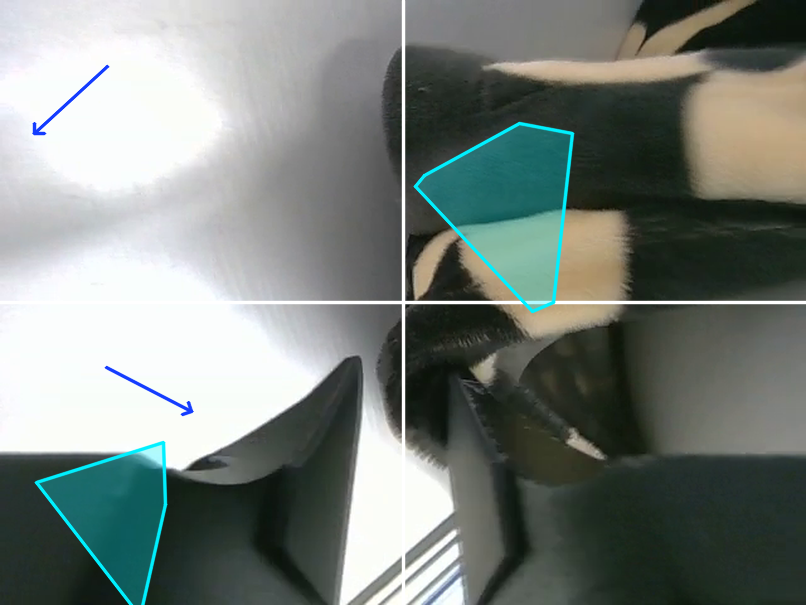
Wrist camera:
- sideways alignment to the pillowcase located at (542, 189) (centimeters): 3.8 right
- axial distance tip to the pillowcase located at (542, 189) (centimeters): 2.7
